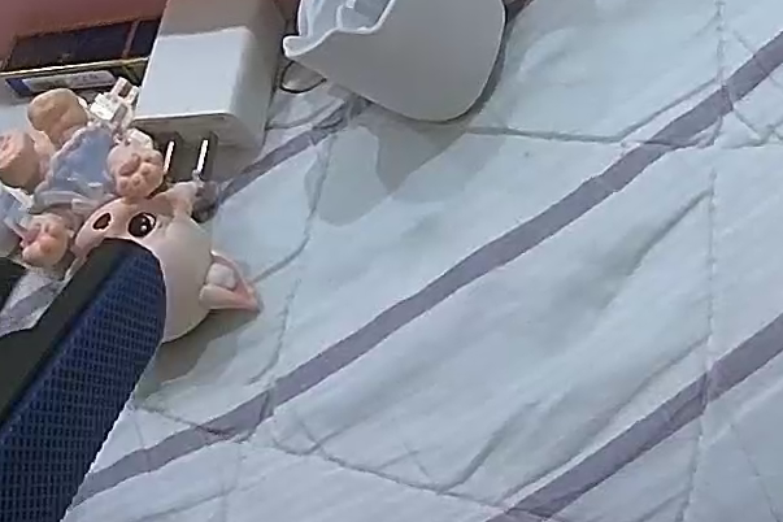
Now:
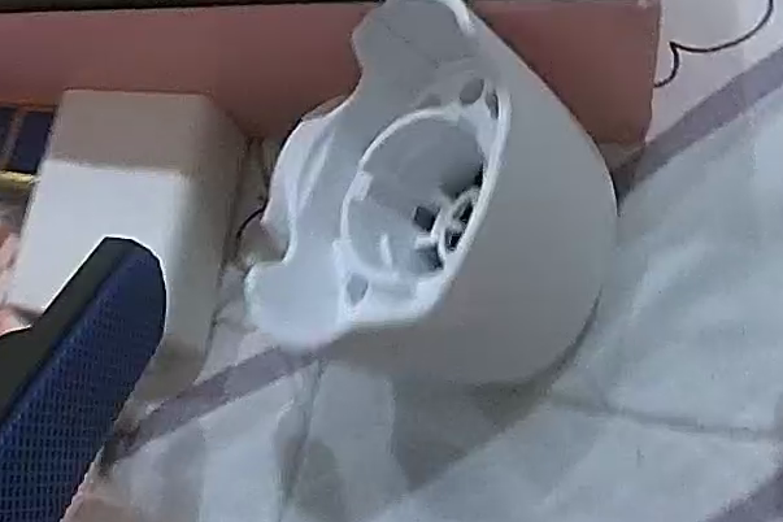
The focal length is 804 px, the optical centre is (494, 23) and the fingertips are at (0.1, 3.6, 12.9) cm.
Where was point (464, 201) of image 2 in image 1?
out of view
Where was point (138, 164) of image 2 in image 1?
[218, 27]
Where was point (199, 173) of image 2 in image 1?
[256, 28]
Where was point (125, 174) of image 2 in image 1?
[210, 34]
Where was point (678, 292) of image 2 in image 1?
[548, 60]
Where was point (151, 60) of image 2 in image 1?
out of view
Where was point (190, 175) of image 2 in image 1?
[250, 28]
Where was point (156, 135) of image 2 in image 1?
[228, 10]
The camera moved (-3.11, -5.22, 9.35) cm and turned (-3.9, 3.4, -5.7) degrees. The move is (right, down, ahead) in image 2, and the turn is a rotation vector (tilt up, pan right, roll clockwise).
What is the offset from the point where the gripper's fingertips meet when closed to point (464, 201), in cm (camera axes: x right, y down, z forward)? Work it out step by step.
In image 1: out of view, so can't triangulate
Depth: about 12.1 cm
Right of the camera = (x - centre x) * depth / focal length = (464 - 494) * 12.1 / 804 = -0.5 cm
Down from the camera = (y - centre y) * depth / focal length = (201 - 23) * 12.1 / 804 = 2.7 cm
From the fingertips = (right, down, depth) - fingertips = (-0.5, 2.7, 12.1) - (0.1, 3.6, 12.9) = (-0.6, -0.9, -0.8) cm
Would the fingertips close on that exact spot? maybe
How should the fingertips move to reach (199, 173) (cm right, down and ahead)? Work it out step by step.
In image 1: (256, 28)
Lens distortion: significant, but it mostly cancels in the depth
Without the rotation = (256, 28) rotated by (3.9, -3.4, 5.7) degrees = (206, -54)
Shift in y = -54 - 173 = -227 px
Pixels from centre = -54 - 23 = -77 px
Depth = (focal length * move down - pixels from centre * move ahead) / shift = (804 * (-5.22) - (-77) * 9.35) / (-227) = (-4196.88 - (-719.95)) / (-227) = -3476.93 / (-227) = 15.3 cm
Right of the camera: about -6.0 cm
Down from the camera: about 3.0 cm
From the fingertips = (right, down, depth) - fingertips = (-6.0, 3.0, 15.3) - (0.1, 3.6, 12.9) = (-6.1, -0.6, 2.4) cm
Would the fingertips close on that exact spot? no
